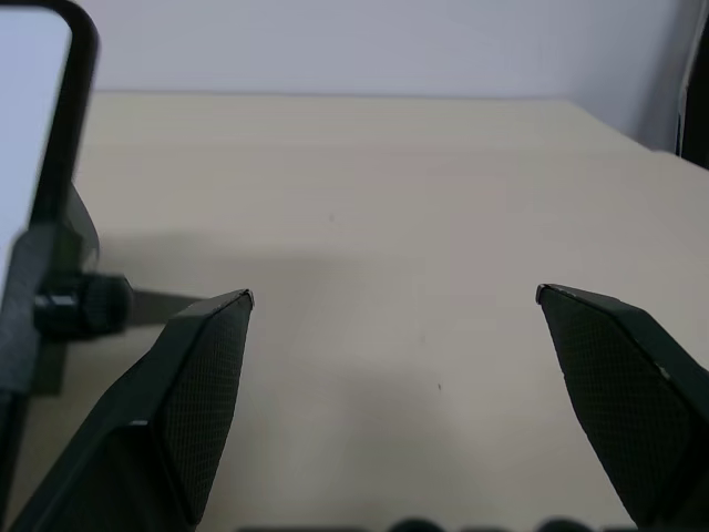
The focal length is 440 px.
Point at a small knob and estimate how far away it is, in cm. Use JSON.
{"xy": [78, 305], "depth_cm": 7.5}
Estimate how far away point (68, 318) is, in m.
0.075
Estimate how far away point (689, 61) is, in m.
0.522
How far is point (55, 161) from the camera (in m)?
0.091
